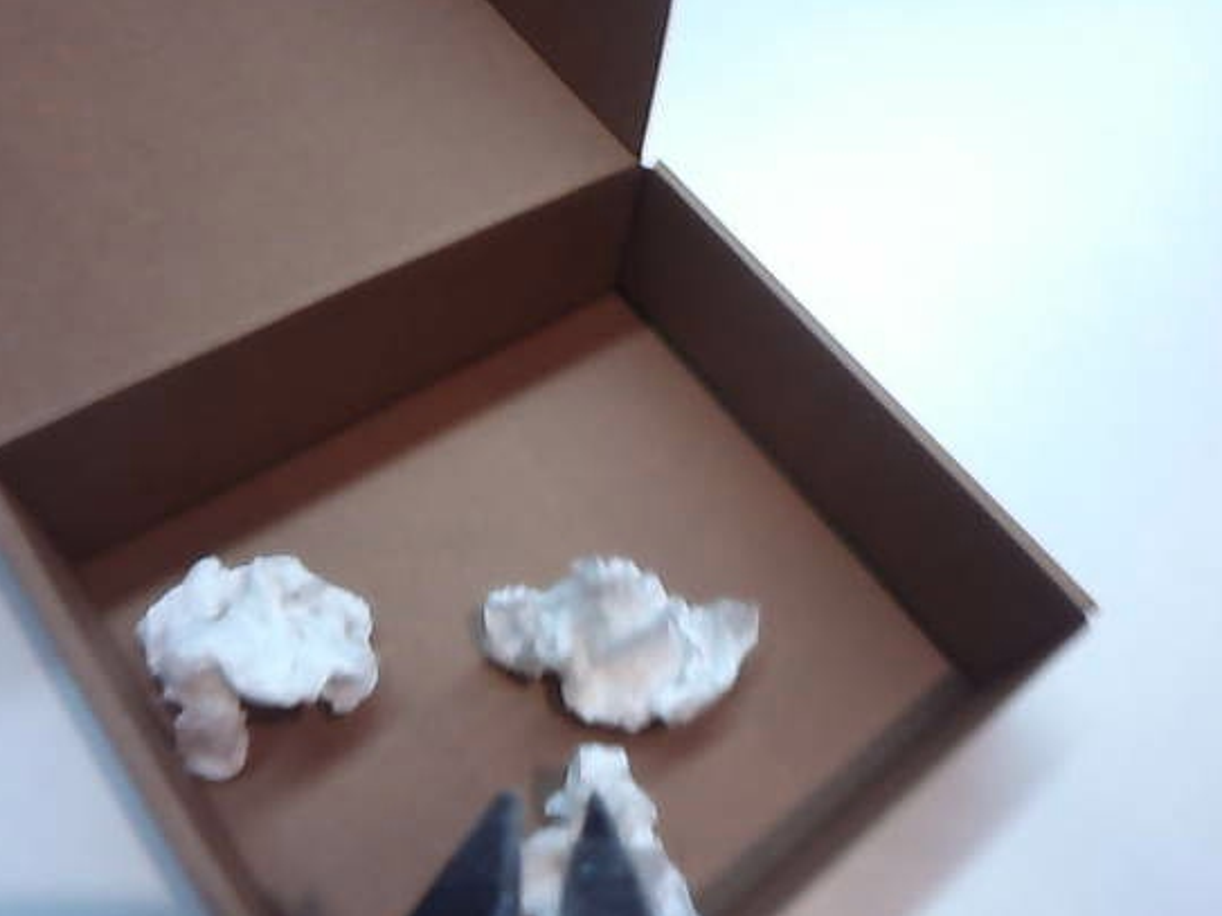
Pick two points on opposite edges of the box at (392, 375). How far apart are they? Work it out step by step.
Real span: about 20.1 cm
Edges: (41, 609), (681, 185)
Span in pixels = sqrt((681 - 41)^2 + (609 - 185)^2) = 768 px
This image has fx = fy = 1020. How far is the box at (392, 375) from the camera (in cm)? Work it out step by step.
Depth = focal length * real span / span in pixels = 1020 * 20.1 / 768 = 26.7 cm
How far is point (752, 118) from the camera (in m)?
0.421
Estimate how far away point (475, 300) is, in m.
0.312
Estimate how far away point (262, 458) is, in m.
0.300
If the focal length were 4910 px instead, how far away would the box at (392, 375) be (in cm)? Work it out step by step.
Depth = focal length * real span / span in pixels = 4910 * 20.1 / 768 = 128.5 cm
